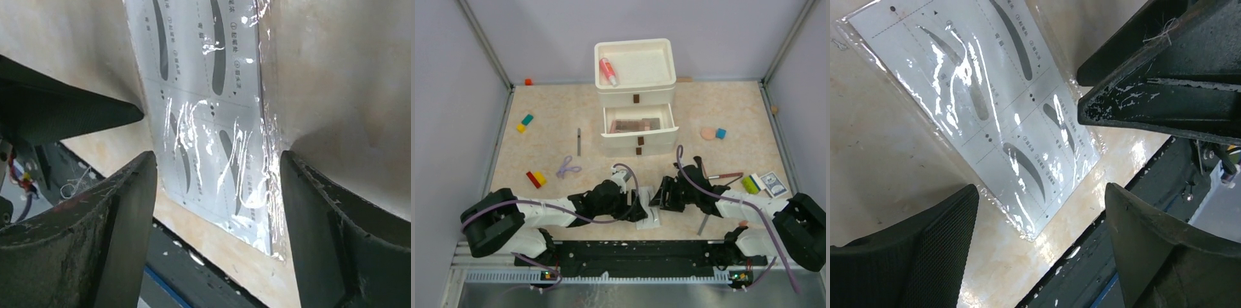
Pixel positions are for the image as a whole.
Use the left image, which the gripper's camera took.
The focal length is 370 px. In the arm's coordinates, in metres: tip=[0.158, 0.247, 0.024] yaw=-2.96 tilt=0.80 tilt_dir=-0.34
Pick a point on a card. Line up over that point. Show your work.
Card: pixel (208, 54)
Going straight down, the gripper lands at: (248, 139)
Offset right in the image ≈ -0.022 m
Offset up in the image ≈ 0.035 m
Image right, in the arm's axes = (cos(yaw), sin(yaw)) = (cos(-2.96), sin(-2.96)) = (-0.984, -0.181)
Image up, in the arm's axes = (-sin(yaw), cos(yaw)) = (0.181, -0.984)
Move = offset right · image right + offset up · image up = -0.022 · (-0.984, -0.181) + 0.035 · (0.181, -0.984) = (0.028, -0.030) m
New position = tip + move = (0.158, 0.247) + (0.028, -0.030) = (0.186, 0.217) m
Distance to move = √(0.028² + (-0.030)²) = 0.041 m
Lined up before moving (within 0.02 m)? 0.041 ≥ 0.02, so no
